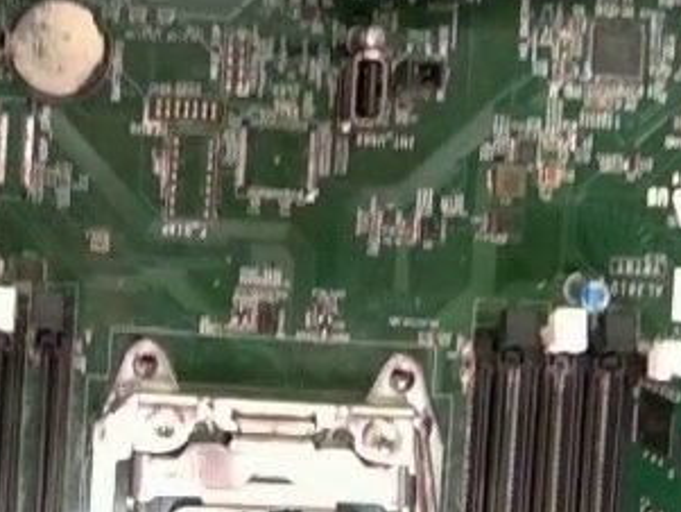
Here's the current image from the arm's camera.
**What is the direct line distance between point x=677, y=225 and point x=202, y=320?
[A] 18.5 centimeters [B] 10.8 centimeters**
B

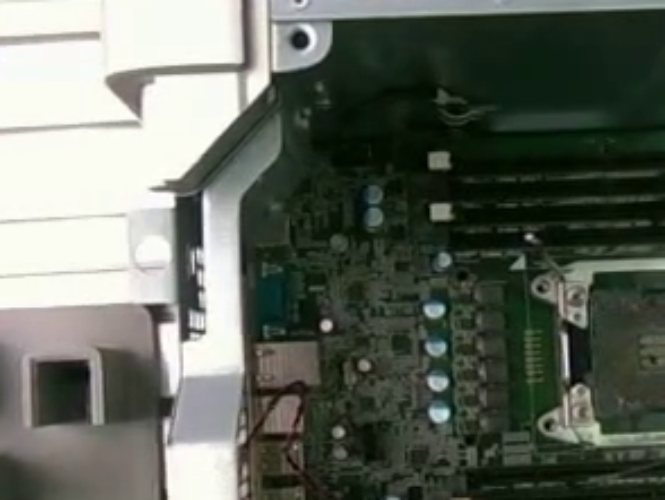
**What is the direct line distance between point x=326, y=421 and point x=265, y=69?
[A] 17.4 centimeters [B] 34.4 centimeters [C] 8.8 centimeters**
A

